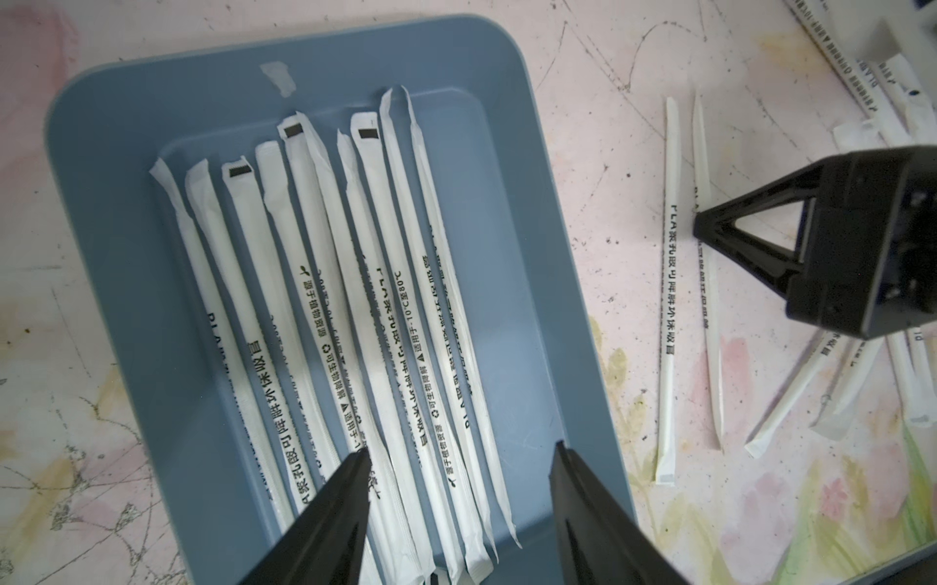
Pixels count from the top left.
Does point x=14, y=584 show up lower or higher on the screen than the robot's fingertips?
Lower
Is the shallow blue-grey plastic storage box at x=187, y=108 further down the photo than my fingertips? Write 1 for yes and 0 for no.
0
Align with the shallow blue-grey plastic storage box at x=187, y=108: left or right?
Left
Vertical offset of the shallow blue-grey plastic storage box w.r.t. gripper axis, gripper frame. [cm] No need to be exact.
Up 9 centimeters
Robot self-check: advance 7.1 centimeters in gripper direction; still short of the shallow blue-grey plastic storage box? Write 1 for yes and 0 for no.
1
